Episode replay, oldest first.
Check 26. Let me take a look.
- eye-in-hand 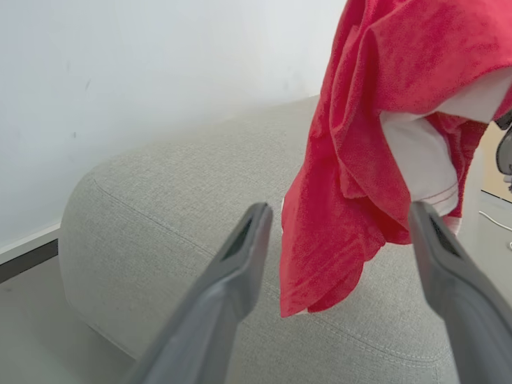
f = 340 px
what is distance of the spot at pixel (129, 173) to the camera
Roughly 50 cm from the viewpoint.
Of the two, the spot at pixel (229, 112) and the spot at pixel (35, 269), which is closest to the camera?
the spot at pixel (35, 269)
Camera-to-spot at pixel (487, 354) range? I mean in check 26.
Looks like 6 cm.
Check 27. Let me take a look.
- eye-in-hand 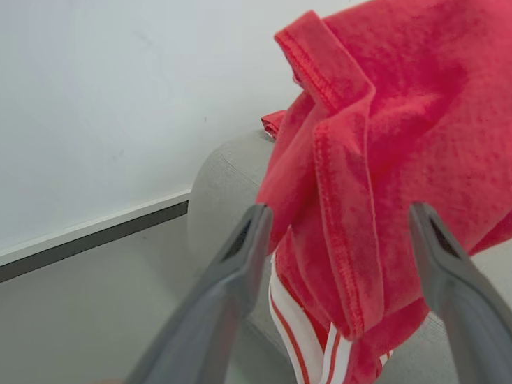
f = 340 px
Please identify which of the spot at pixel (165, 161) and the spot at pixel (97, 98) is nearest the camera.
The spot at pixel (97, 98), it seems.
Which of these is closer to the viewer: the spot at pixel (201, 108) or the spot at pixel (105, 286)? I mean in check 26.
It looks like the spot at pixel (105, 286) is nearer.
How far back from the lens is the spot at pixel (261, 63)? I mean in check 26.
Roughly 107 cm from the viewpoint.
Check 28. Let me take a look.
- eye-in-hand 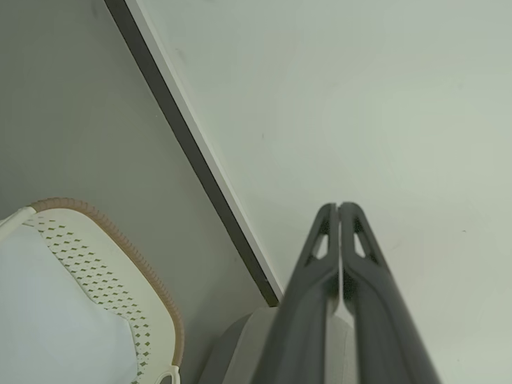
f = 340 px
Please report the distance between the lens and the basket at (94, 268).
Maybe 50 cm.
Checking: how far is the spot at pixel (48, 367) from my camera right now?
I'd say 47 cm.
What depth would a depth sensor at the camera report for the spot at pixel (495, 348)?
Depth: 90 cm.
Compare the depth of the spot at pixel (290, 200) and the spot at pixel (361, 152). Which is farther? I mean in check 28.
It's the spot at pixel (290, 200).
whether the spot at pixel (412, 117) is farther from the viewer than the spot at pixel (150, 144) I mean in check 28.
no
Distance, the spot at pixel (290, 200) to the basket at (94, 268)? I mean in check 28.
Around 45 cm, point to point.
